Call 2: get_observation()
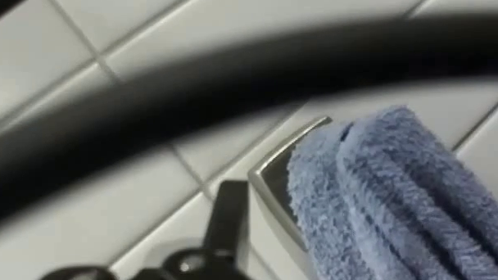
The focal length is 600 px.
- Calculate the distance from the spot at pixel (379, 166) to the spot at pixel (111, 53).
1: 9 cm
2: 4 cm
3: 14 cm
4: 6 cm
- 3
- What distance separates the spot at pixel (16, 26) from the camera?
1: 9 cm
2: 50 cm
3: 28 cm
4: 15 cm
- 3
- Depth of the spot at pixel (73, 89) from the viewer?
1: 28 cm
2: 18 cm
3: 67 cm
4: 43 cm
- 1
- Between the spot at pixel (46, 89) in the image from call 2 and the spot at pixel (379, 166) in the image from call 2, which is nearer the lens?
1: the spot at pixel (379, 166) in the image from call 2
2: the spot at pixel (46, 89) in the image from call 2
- 1
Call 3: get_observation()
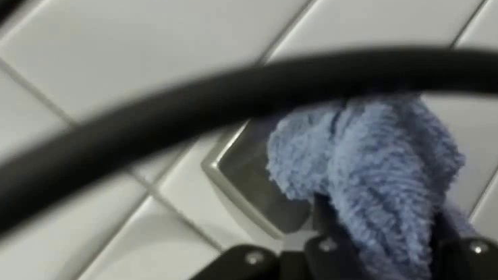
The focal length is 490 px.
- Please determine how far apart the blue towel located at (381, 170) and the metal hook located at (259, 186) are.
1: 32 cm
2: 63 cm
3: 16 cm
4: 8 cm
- 4
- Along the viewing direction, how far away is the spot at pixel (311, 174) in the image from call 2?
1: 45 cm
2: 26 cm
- 2
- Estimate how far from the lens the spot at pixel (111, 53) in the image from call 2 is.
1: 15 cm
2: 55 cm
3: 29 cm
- 3
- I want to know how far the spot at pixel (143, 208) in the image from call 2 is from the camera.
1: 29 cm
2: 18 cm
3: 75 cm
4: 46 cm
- 1
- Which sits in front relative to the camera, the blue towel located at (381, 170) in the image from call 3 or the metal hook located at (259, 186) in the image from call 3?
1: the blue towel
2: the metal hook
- 1
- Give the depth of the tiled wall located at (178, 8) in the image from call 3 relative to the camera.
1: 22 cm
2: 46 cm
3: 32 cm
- 1
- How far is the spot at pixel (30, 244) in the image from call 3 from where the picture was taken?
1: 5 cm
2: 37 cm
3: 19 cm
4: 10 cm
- 3
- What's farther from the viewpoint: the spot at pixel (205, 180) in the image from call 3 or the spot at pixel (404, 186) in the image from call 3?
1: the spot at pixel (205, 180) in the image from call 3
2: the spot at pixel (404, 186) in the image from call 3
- 1
